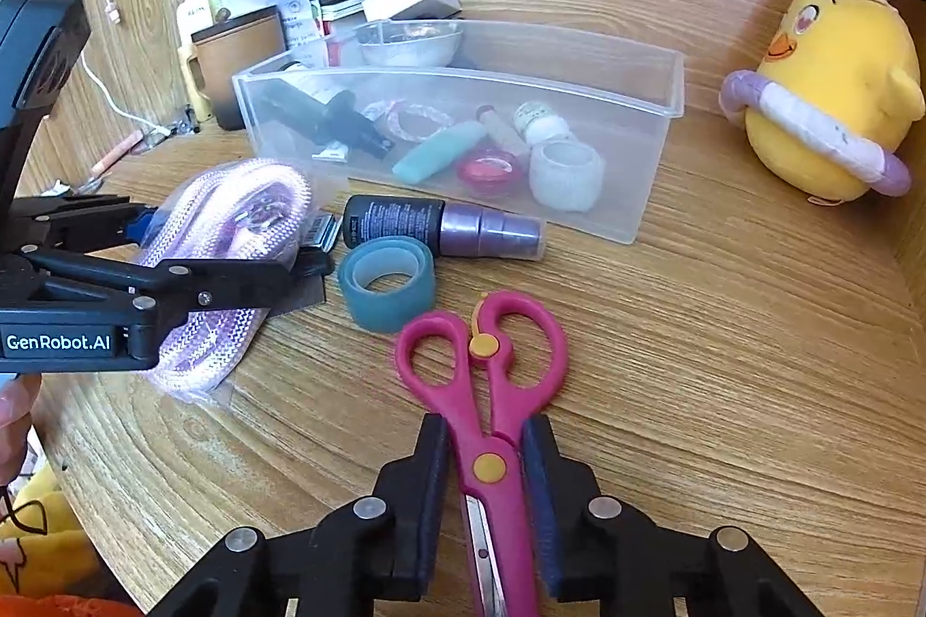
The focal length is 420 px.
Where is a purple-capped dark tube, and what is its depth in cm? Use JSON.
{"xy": [453, 228], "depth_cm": 17.4}
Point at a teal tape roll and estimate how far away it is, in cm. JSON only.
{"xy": [377, 311], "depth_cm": 15.5}
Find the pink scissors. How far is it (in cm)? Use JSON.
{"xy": [490, 477], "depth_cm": 11.2}
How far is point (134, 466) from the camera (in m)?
0.118
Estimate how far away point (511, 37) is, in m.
0.268
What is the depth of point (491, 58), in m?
0.290
